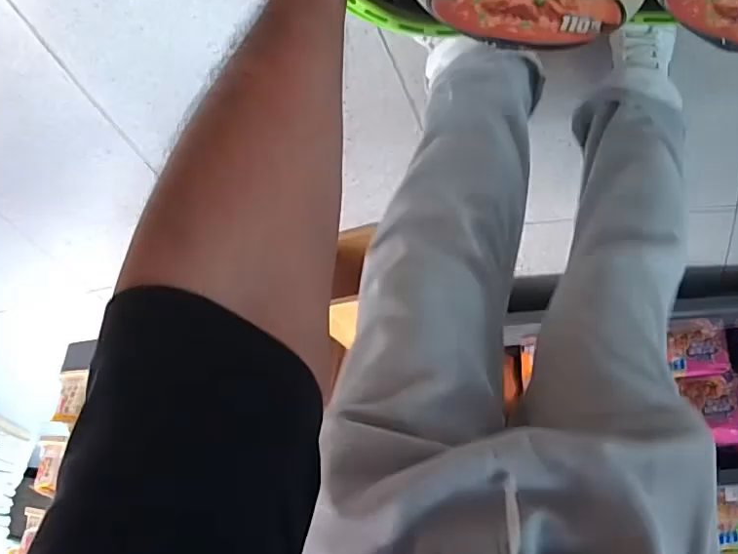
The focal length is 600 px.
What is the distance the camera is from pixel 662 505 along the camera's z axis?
0.433 m

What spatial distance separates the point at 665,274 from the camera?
58.0 cm

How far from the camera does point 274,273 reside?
0.737 feet

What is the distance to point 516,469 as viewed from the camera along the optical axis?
46.6 cm

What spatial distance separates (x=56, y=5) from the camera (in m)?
0.908

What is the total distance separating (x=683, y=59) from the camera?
0.839m

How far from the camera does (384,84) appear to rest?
3.353 ft

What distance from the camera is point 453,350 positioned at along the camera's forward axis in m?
0.536

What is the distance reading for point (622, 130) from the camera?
2.431ft
